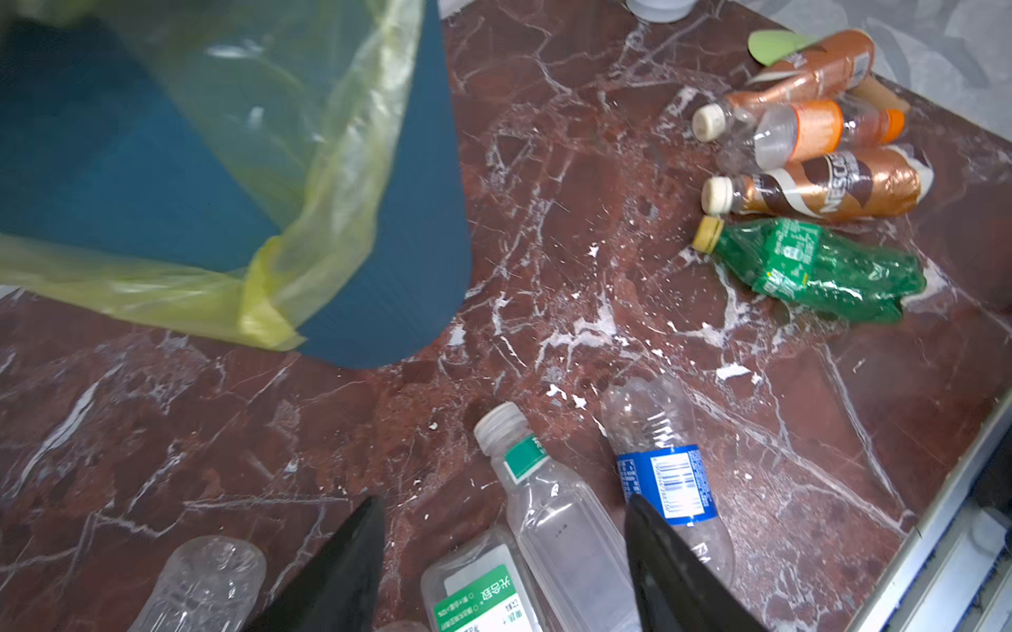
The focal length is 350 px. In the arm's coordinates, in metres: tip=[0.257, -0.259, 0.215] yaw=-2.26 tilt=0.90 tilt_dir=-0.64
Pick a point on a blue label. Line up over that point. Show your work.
Blue label: pixel (662, 475)
Where the gripper would land: (520, 497)
Offset right in the image ≈ 0.092 m
Offset up in the image ≈ 0.012 m
Image right, in the arm's axes = (cos(yaw), sin(yaw)) = (cos(-2.26), sin(-2.26)) = (-0.636, -0.772)
Image up, in the arm's axes = (-sin(yaw), cos(yaw)) = (0.772, -0.636)
Move = offset right * image right + offset up * image up = 0.092 * (-0.636, -0.772) + 0.012 * (0.772, -0.636) = (-0.049, -0.079) m
New position = tip + move = (0.257, -0.259) + (-0.049, -0.079) = (0.208, -0.338) m
Distance to move = sqrt((-0.049)^2 + (-0.079)^2) = 0.093 m
Lined up already (within 0.02 m)? 0.093 >= 0.02, so no
